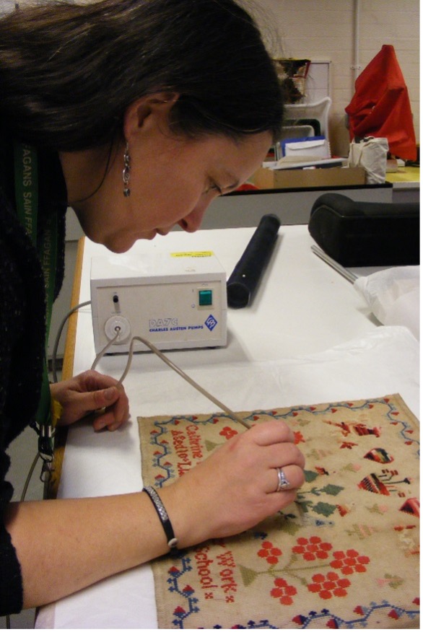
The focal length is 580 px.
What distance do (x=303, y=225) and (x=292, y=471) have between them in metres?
1.35

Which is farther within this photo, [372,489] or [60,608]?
[372,489]

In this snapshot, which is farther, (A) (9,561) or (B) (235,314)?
(B) (235,314)

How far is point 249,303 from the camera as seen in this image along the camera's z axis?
1284mm

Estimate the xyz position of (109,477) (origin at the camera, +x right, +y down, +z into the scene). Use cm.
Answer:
(-13, 20, 72)

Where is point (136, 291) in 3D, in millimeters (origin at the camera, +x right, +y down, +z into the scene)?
(-130, -42, 1012)

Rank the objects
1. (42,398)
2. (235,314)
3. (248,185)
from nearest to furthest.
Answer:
(42,398) → (235,314) → (248,185)

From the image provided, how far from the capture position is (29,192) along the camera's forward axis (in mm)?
646

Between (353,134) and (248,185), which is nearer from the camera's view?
(248,185)

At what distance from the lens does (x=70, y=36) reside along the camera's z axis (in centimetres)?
66

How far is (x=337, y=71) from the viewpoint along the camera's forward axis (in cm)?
352

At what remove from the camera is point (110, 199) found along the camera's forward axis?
0.74m

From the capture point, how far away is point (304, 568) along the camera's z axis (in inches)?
22.2

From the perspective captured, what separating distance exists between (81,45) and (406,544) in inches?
25.2

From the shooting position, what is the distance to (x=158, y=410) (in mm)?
871

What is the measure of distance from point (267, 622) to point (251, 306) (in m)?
0.82

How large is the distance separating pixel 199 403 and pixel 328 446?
216 mm

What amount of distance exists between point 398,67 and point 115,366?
10.0 feet

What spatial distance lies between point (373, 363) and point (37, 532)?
0.61 m

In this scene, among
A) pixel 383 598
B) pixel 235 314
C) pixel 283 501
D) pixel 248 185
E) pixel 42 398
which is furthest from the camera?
pixel 248 185

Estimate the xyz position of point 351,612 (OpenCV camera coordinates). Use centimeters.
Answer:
(13, 27, 52)

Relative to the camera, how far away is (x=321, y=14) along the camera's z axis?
339 cm

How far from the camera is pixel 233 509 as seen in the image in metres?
0.61
